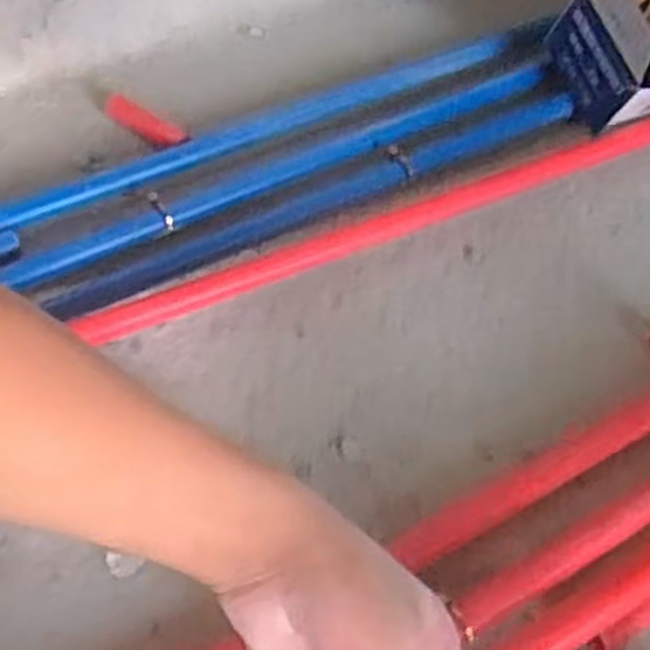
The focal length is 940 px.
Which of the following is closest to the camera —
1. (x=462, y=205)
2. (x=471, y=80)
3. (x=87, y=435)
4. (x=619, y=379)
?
(x=87, y=435)

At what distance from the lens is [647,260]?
2.252 ft

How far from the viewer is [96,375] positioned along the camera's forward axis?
0.381m

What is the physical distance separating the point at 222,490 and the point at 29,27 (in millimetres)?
508

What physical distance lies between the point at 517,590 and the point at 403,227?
26.1 cm

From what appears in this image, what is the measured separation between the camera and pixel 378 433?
590mm

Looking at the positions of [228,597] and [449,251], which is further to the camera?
[449,251]

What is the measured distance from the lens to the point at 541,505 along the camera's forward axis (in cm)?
56.5

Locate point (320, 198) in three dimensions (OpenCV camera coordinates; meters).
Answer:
(-0.003, -0.095, 0.697)

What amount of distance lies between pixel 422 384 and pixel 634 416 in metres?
0.134

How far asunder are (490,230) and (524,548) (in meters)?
0.250

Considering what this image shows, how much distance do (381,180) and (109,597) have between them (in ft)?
1.166

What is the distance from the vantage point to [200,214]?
2.218 feet

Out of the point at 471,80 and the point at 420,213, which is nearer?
the point at 420,213

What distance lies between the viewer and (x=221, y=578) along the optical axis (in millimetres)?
420

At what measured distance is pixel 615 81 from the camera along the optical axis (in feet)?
2.337

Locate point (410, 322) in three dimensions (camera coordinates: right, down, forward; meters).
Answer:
(0.060, -0.002, 0.646)

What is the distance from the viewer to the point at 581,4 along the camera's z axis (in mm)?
707

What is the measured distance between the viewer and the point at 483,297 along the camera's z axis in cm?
66.0

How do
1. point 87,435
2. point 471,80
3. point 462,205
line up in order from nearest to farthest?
point 87,435 → point 462,205 → point 471,80

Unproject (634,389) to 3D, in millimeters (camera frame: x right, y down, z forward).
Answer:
(202, 42, 609)

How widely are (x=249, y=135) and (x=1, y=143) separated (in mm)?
198

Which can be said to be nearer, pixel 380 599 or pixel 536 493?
pixel 380 599
